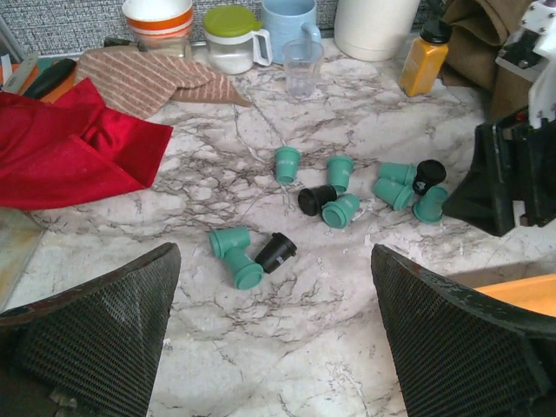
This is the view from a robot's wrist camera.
Estimate depth: pixel (62,49). Roughly is fine.
Pixel (62,49) has a depth from the camera of 0.64 m.
Please tell me the depth of pixel (301,375) as seen from the camera. Roughly is fine.
The range from the camera to pixel (301,375) is 0.33 m.
How far off is pixel (373,324) from pixel (301,375)? Roughly is fine.
The Euclidean distance from pixel (301,375) to pixel (373,324) measures 0.09 m.
